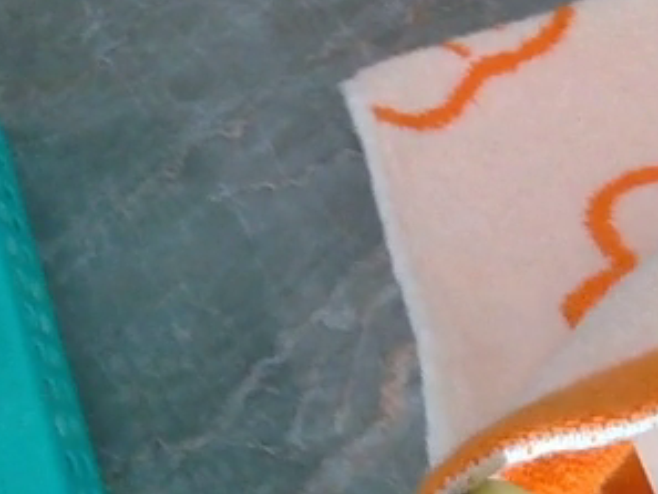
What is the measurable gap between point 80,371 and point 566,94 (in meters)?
0.172

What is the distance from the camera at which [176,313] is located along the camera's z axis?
0.276 metres

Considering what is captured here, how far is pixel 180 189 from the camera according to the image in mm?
284

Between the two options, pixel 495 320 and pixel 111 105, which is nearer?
pixel 495 320

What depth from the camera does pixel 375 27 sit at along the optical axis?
0.281 metres

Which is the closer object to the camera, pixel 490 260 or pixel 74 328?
pixel 490 260

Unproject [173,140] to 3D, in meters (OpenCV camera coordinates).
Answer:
(-0.049, -0.035, 0.288)

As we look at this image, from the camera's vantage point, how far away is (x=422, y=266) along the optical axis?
0.262 metres

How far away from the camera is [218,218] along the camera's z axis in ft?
0.916

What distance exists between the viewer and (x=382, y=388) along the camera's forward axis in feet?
0.847

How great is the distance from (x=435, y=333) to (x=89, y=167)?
125 mm

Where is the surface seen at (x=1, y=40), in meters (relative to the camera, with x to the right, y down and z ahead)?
(-0.111, -0.071, 0.308)

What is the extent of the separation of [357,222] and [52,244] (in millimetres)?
99

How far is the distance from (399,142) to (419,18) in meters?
0.043

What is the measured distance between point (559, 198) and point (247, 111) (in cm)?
10.3

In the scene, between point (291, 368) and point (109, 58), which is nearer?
point (291, 368)

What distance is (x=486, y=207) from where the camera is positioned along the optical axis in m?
0.260

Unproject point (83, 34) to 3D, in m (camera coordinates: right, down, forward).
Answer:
(-0.082, -0.072, 0.302)

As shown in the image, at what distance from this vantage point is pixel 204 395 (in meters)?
0.269

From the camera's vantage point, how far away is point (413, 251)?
0.864ft

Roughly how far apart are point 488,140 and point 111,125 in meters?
0.123
